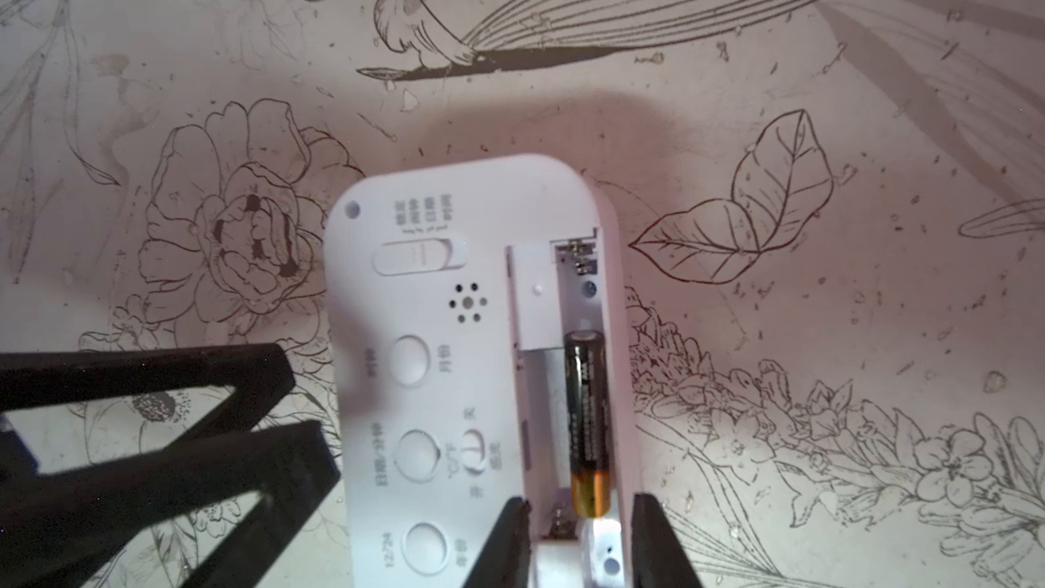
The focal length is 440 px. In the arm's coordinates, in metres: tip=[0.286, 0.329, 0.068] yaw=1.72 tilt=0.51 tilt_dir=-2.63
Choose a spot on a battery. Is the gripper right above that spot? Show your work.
Battery: pixel (583, 342)
Going straight down, the gripper lands at: (592, 492)
Gap right in the image ≈ -0.002 m
Gap up in the image ≈ 0.035 m
Image right, in the arm's axes = (cos(yaw), sin(yaw)) = (cos(1.72), sin(1.72)) = (-0.149, 0.989)
Image up, in the arm's axes = (-sin(yaw), cos(yaw)) = (-0.989, -0.149)
Move = gap right · image right + gap up · image up = -0.002 · (-0.149, 0.989) + 0.035 · (-0.989, -0.149) = (-0.034, -0.007) m
New position = tip + move = (0.286, 0.329) + (-0.034, -0.007) = (0.252, 0.322) m
Distance to move = √((-0.034)² + (-0.007)²) = 0.035 m
Lined up (within 0.02 m)? 0.035 ≥ 0.02, so no
